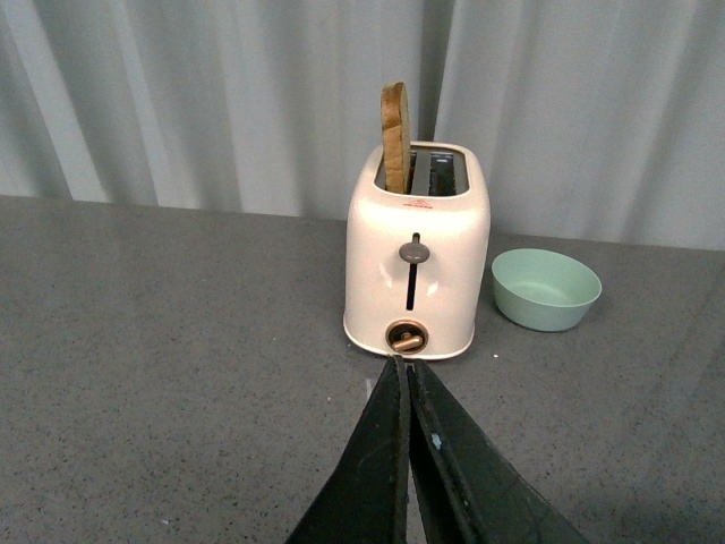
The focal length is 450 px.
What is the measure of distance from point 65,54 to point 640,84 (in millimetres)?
812

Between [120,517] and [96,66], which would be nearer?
[120,517]

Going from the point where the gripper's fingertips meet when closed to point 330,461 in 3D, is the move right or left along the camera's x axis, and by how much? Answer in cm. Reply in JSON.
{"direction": "left", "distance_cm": 3.4}

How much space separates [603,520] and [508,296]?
234mm

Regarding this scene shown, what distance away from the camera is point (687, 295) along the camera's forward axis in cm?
57.0

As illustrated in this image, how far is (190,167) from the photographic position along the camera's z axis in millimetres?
750

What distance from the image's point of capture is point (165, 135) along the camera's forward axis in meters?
0.70

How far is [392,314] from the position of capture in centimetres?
40.9

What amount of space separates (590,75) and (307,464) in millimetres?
581

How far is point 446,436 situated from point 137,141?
815mm

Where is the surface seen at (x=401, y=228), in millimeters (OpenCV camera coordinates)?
(32, -41, 369)

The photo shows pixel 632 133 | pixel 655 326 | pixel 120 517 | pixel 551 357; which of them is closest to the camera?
pixel 120 517

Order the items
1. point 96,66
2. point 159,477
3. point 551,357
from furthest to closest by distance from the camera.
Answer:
point 96,66 → point 551,357 → point 159,477

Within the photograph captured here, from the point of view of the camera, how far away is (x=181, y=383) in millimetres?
428

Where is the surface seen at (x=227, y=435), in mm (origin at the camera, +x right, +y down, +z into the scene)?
(-113, 131, 376)

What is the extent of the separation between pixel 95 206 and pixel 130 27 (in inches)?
13.11

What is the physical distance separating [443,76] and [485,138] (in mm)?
109

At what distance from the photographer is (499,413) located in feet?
1.31

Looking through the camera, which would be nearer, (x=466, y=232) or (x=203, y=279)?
(x=466, y=232)

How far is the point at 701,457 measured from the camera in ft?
1.18

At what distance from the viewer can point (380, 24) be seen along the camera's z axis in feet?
1.89

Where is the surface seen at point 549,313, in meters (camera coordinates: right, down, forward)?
(0.196, 0.036, 0.471)

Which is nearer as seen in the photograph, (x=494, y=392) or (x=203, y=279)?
(x=494, y=392)

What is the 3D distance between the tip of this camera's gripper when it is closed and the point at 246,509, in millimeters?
277

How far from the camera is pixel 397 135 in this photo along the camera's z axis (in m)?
0.41

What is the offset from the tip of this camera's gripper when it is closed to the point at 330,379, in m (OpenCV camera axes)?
(-0.040, 0.075, 0.333)

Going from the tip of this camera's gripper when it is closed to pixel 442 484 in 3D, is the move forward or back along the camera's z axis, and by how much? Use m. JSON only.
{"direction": "back", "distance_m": 0.032}
